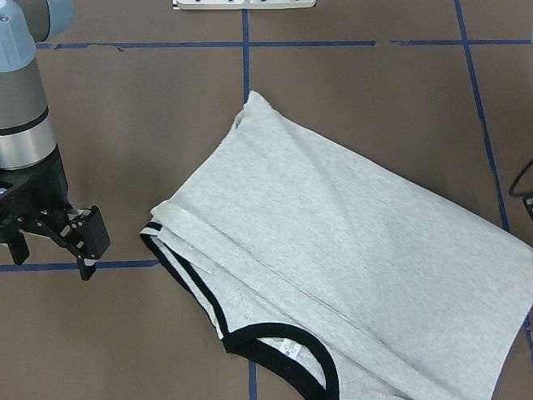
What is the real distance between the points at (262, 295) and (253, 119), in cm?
27.7
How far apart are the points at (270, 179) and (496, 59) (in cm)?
48.0
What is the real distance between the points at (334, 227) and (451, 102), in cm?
31.9
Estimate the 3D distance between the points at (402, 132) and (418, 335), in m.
0.334
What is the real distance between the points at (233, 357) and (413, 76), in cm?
56.3
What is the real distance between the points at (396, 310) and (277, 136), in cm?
31.7
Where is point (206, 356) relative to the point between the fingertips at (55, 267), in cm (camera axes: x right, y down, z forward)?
17.3, 13.6, 8.6
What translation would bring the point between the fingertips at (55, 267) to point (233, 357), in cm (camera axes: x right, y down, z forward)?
21.0, 13.8, 8.8
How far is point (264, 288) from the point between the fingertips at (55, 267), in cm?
28.0
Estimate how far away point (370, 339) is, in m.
0.769
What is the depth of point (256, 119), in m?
0.888
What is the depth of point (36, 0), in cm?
63.1
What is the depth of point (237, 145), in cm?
89.5
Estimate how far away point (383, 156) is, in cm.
91.7
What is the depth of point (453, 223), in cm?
82.9
